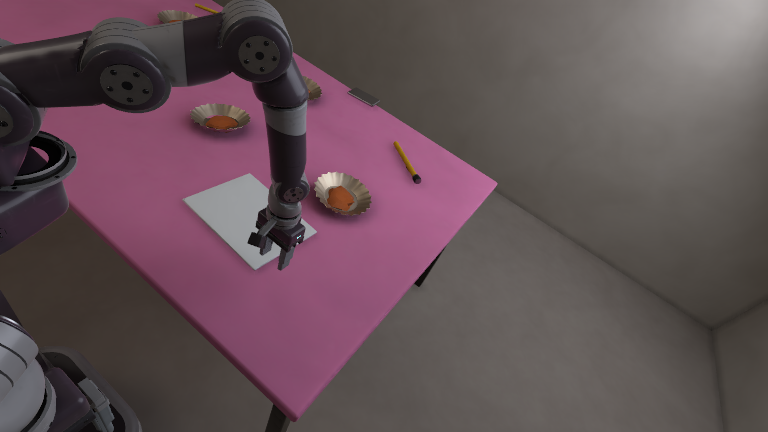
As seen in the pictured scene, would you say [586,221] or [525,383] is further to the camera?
[586,221]

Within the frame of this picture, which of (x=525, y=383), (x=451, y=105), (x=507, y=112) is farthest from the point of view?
(x=451, y=105)

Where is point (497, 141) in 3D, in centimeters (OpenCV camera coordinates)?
(83.3, -54.7, 280.1)

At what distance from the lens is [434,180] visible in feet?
4.854

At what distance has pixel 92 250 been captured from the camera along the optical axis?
5.369 ft

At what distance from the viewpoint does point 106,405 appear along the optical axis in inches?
15.47

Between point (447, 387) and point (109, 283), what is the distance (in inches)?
58.75

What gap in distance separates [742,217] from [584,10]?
150.6cm

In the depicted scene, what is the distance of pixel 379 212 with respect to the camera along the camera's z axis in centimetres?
124.7

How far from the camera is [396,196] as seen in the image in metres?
1.335

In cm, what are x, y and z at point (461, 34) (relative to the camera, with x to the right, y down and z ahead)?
(52.9, -123.9, 260.6)

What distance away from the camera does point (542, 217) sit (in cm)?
287.3

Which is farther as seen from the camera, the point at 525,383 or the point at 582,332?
the point at 582,332

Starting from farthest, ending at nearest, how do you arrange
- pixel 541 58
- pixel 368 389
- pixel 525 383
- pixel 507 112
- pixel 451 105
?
pixel 451 105, pixel 507 112, pixel 541 58, pixel 525 383, pixel 368 389

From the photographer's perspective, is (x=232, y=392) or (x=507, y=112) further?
(x=507, y=112)

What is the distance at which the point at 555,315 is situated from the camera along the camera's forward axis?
2.224 m

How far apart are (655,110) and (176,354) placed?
272.8 centimetres

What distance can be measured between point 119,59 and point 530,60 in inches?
98.22

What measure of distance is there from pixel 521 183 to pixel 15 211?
2798 millimetres

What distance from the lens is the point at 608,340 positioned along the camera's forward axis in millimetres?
2214

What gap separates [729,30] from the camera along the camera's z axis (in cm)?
190.4

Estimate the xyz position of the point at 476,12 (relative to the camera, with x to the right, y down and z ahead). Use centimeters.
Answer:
(60.5, -133.0, 249.4)

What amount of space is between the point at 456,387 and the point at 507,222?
1.378m
